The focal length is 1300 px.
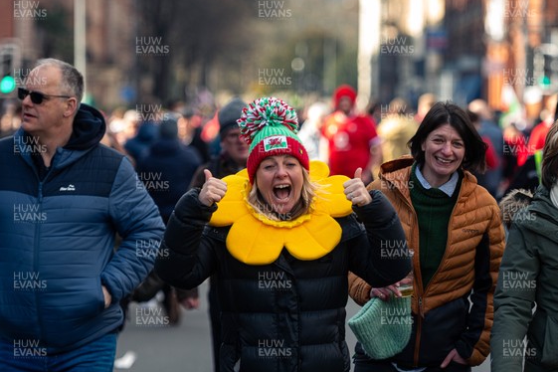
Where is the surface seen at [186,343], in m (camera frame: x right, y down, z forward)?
(-0.81, 1.37, 11.29)

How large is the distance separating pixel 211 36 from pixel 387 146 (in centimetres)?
5885

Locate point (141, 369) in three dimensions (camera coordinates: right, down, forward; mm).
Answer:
(-1065, 1424, 10069)

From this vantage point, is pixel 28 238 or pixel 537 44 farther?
pixel 537 44

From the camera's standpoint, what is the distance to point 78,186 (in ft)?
18.5

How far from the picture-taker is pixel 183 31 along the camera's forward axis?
69.0 metres

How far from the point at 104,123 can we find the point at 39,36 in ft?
174

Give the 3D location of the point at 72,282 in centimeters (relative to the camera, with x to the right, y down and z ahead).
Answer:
(-88, 41, 551)

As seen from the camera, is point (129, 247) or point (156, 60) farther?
point (156, 60)

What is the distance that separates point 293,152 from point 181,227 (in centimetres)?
53

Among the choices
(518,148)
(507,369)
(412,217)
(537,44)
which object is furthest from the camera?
(537,44)

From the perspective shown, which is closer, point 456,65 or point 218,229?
point 218,229

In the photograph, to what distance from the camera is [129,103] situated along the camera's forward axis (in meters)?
60.3

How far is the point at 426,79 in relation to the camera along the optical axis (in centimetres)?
6875

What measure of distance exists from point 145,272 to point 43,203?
0.61m

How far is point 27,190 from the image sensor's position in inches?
220

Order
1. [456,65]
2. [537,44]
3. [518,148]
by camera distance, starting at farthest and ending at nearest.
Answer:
[456,65] > [537,44] > [518,148]

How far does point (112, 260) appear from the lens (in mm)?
5735

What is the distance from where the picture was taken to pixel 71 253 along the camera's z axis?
5529 mm

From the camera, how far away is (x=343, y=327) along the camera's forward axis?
4.95m

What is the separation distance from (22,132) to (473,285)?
211 centimetres

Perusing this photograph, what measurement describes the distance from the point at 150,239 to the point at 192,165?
705 cm

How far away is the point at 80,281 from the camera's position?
552cm
